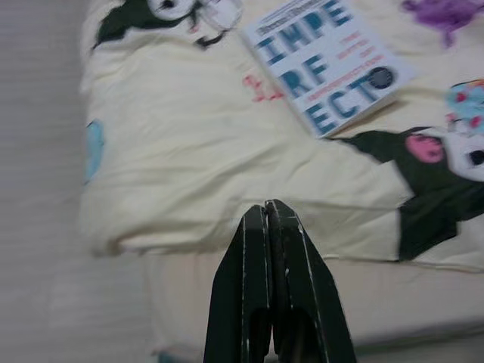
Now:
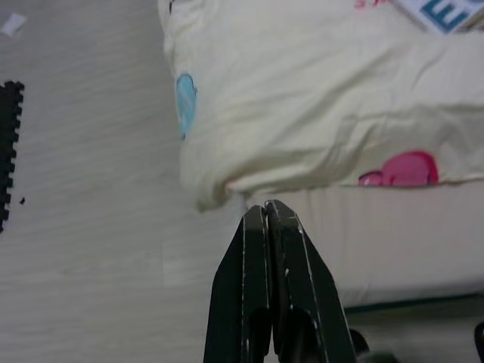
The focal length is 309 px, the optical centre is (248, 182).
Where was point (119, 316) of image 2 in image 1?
out of view
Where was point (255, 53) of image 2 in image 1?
[164, 122]
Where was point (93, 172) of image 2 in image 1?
out of view
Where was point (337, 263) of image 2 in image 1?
hidden
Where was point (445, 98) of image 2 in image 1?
[309, 194]
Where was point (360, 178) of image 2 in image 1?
hidden
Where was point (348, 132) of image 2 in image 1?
[233, 211]
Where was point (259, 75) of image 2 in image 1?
[164, 144]
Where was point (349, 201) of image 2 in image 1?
hidden
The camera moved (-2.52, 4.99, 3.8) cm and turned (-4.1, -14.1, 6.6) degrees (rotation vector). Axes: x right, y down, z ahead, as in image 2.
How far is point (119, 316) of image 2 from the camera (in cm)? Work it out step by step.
Same point in image 1: out of view, so can't triangulate
Estimated depth ~ 81.8 cm
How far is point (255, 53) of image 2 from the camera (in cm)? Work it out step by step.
Same point in image 1: (164, 122)
Lens distortion: small
With the camera's turn undone = (164, 122) rotated by (4.1, 14.1, -6.6) degrees = (234, 107)
Shift in y = 107 - 53 = 54 px
Pixels from centre = 107 - 182 = -75 px
Depth = (focal length * move down - pixels from centre * move ahead) / shift = (309 * 4.99 - (-75) * 3.8) / 54 = (1541.91 - (-285)) / 54 = 1826.91 / 54 = 33.8 cm
